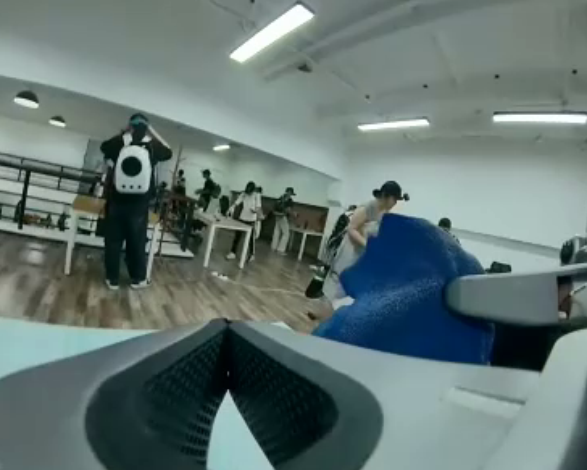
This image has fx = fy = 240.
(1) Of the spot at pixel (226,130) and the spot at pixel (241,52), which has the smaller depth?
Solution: spot at pixel (241,52)
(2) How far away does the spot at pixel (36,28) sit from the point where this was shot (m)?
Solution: 1.23
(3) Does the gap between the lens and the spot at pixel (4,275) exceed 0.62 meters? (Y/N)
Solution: Y
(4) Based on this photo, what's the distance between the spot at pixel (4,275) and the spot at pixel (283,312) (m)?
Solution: 2.86
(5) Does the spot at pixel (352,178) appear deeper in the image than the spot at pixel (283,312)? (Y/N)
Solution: Y
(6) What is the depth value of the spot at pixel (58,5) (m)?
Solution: 1.31
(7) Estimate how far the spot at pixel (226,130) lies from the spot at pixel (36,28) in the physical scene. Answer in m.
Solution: 3.20
